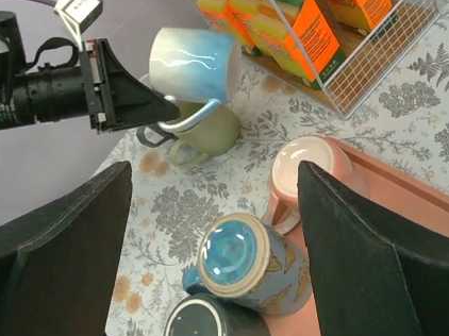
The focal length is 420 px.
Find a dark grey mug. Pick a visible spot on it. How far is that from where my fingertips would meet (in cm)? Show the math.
Where the fingertips would meet: pixel (213, 171), depth ≈ 14.9 cm
Dark grey mug: pixel (211, 333), depth ≈ 40.8 cm
Ahead = object depth - fingertip depth = 40.8 - 14.9 = 25.9 cm
Right of the fingertips ≈ -0.5 cm
Down from the fingertips ≈ 19.3 cm
Total distance = sqrt(ahead^2 + right^2 + down^2) = sqrt(25.9^2 + (-0.5)^2 + 19.3^2) = 32.3 cm
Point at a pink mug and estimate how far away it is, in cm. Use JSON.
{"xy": [319, 150], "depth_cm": 44.1}
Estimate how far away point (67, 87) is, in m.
0.438
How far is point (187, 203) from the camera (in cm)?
65.6
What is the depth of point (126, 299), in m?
0.628
